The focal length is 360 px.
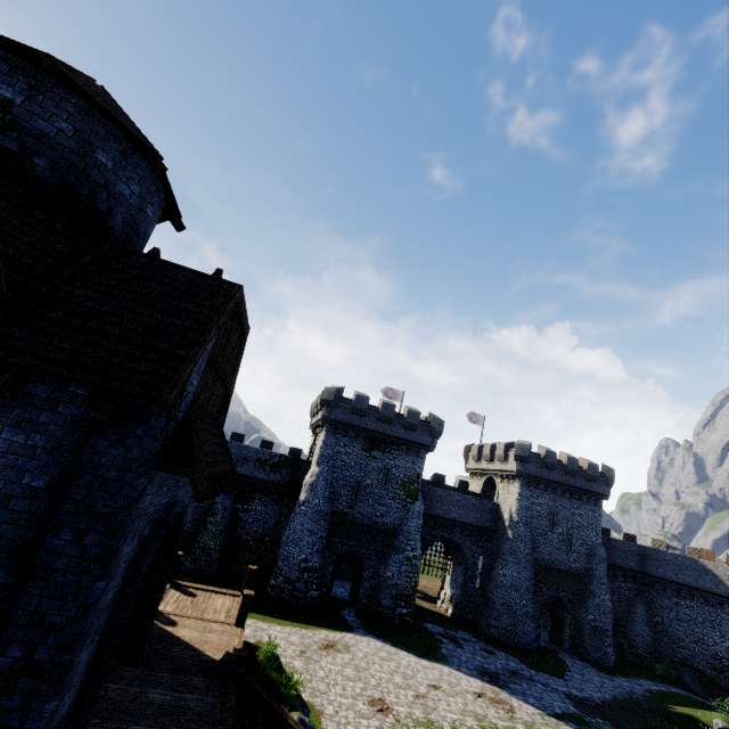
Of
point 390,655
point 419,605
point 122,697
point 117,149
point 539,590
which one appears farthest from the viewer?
point 419,605

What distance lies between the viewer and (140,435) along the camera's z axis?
5.96 m

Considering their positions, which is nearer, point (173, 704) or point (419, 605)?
point (173, 704)

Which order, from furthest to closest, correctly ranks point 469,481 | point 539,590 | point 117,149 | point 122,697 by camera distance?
point 469,481 → point 539,590 → point 117,149 → point 122,697

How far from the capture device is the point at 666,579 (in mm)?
35938

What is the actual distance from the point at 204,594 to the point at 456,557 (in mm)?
30182

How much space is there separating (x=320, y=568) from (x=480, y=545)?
16890 millimetres

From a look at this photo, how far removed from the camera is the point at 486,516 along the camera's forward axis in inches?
1455

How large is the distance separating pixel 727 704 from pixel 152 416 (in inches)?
1311

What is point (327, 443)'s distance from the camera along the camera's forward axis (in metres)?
32.1

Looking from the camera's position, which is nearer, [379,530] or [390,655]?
[390,655]

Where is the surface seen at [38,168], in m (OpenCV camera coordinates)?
(-6.66, -4.01, 7.44)

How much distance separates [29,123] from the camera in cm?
740

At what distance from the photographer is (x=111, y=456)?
228 inches

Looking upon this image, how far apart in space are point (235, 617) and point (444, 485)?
1221 inches

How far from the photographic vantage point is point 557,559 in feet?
114

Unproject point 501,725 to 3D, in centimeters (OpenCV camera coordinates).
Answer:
(670, 1759, 1778)

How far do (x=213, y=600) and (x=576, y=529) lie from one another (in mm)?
35511

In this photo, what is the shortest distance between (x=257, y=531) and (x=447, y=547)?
20.4 m

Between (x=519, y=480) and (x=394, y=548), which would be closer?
(x=394, y=548)

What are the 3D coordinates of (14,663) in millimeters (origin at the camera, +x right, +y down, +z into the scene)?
(-4752, 4057, 4945)

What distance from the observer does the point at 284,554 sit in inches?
1133

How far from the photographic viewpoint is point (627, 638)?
117 ft
